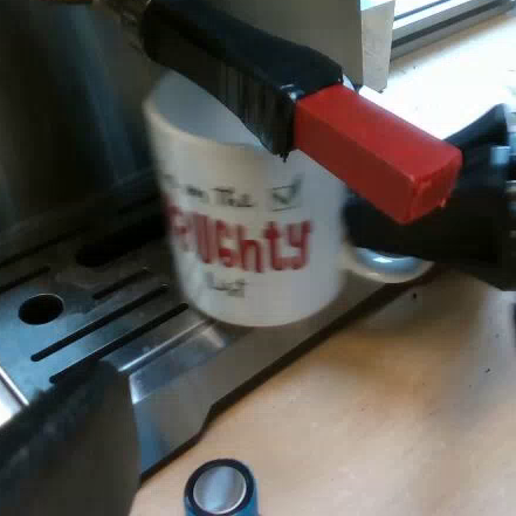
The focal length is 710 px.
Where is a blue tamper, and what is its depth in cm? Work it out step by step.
Position in the image: (221, 490)
Endpoints: (185, 487), (255, 487)
Span in pixels = 255 − 185 = 70 px
Real span ≈ 2.4 cm
Depth = focal length × real span / span in pixels = 710 × 2.4 / 70 = 24.3 cm
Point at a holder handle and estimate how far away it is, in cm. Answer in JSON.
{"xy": [235, 67], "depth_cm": 20.8}
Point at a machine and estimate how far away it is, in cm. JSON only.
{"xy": [36, 95], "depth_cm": 32.9}
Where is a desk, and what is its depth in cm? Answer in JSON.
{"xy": [422, 422], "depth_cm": 35.3}
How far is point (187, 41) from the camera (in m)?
0.220
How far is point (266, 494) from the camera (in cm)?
32.0
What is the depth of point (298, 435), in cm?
34.4
